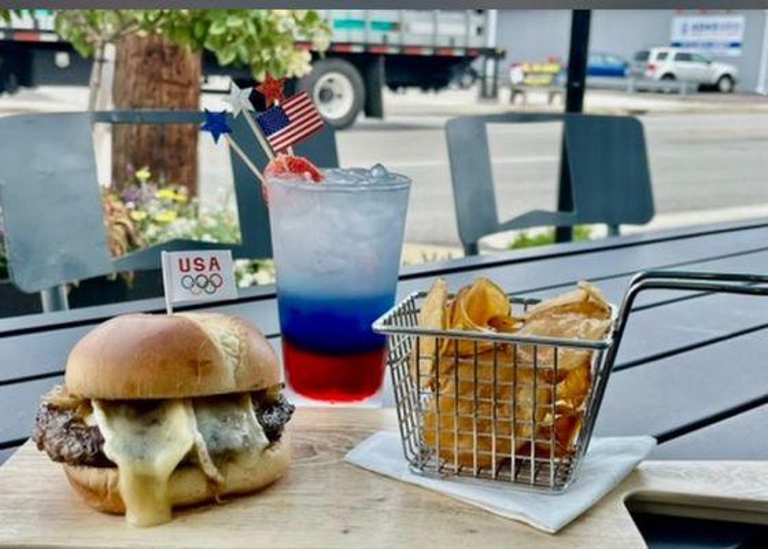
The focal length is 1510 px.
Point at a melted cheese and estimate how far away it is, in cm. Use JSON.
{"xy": [146, 452], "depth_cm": 72.0}
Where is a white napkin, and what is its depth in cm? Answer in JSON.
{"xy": [504, 494], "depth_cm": 74.8}
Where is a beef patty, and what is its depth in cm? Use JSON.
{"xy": [89, 439], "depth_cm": 72.8}
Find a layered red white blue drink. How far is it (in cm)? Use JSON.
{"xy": [336, 276], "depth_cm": 87.4}
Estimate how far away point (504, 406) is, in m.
0.76
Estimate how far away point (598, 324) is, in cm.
75.3
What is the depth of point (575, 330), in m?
0.75
